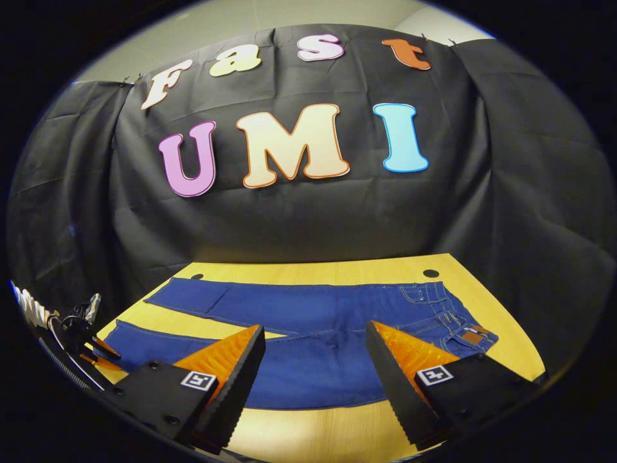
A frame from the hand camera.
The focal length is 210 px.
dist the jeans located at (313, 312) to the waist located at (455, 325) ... 353 mm
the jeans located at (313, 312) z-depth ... 468 mm
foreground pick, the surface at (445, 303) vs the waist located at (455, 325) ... the waist located at (455, 325)
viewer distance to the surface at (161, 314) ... 431 mm
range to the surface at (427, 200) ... 731 mm
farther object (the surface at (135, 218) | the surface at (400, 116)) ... the surface at (135, 218)
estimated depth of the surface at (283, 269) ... 794 mm
